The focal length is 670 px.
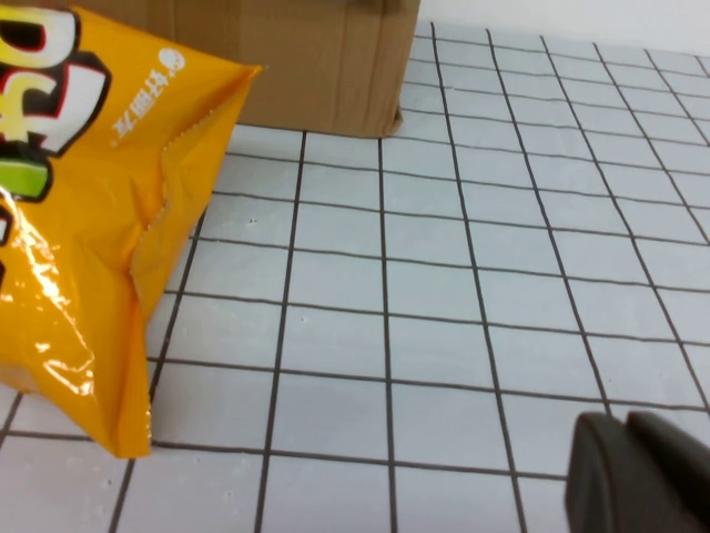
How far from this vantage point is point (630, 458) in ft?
0.316

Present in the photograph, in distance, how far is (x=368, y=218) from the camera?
36.6 centimetres

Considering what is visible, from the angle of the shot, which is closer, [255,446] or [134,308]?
[134,308]

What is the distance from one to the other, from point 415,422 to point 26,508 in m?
0.144

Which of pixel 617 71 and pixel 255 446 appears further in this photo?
pixel 617 71

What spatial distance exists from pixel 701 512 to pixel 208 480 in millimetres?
192

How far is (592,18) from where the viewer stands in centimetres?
57.3

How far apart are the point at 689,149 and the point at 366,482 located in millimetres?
354

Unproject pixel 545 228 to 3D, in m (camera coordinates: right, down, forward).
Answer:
(0.108, -0.030, 0.382)

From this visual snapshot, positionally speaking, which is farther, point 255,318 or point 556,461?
point 255,318

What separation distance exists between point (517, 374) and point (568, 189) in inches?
6.27

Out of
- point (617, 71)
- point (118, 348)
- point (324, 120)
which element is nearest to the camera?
point (118, 348)

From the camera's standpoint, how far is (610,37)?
584 mm

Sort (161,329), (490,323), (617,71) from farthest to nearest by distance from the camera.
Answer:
(617,71), (490,323), (161,329)

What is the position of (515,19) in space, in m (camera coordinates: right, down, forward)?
(0.136, -0.221, 0.573)

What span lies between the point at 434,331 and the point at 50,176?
6.84 inches

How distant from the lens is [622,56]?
0.571m

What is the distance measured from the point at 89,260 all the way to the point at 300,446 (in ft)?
0.340

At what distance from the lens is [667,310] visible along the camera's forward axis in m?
0.346

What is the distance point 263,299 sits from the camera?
31.1 centimetres

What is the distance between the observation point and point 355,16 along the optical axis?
14.01 inches

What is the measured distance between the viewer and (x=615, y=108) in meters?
0.499

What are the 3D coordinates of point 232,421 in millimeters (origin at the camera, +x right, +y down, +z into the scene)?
(-47, 55, 263)
